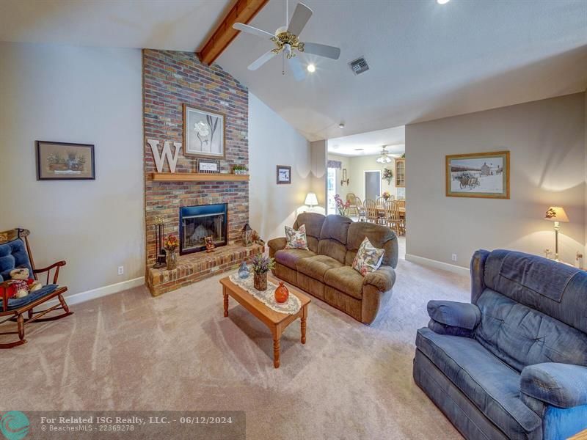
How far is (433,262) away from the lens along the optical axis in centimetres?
452

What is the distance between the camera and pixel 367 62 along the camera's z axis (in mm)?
3322

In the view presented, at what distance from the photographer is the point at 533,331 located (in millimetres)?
1619

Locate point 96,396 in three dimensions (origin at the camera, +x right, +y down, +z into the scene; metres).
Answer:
(-1.45, 1.30, 1.81)

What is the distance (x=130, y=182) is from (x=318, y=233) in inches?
115

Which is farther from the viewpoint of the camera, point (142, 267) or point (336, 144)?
point (336, 144)

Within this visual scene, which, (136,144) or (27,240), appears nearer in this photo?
(27,240)

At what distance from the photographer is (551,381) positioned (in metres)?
1.17

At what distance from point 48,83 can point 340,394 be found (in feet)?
14.6

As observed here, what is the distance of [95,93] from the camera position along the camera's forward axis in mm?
3197

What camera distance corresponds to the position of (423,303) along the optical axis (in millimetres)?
3170

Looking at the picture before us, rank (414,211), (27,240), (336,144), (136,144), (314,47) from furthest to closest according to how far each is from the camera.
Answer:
(336,144) > (414,211) > (136,144) > (27,240) > (314,47)

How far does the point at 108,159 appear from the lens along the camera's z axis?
336 centimetres

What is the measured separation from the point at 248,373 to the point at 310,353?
59cm

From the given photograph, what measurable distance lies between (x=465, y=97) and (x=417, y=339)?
354 cm

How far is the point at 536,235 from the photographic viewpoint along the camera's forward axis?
3492 millimetres

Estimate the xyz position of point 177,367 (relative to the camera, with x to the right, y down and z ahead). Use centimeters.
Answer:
(-100, 126, 211)

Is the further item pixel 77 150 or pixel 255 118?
pixel 255 118

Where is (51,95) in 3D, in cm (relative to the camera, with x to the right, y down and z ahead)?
(-284, -146, 288)

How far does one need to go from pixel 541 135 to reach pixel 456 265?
2.21m

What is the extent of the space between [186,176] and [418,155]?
413 cm

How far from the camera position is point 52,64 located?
288 cm

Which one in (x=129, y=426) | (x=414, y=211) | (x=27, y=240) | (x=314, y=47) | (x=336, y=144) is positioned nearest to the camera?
(x=129, y=426)
